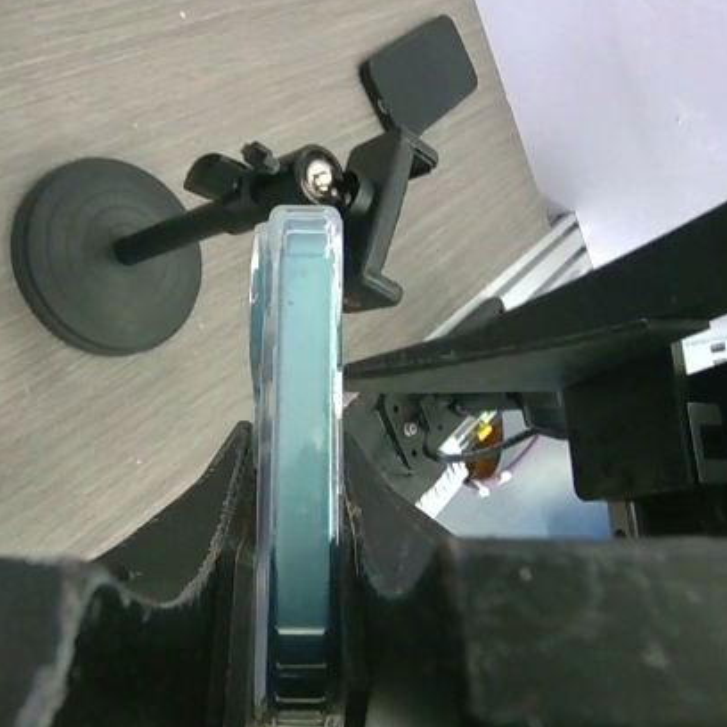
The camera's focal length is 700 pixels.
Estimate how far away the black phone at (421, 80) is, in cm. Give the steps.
Real span ≈ 7.5 cm
Edge pixels: (398, 40), (442, 115)
Span in the image = √((442 − 398)² + (115 − 40)²) = 87 px
Depth = focal length × real span / span in the image = 700 × 7.5 / 87 = 60.3 cm
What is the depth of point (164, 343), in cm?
42.0
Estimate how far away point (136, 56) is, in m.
0.42
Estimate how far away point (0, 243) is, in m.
0.36
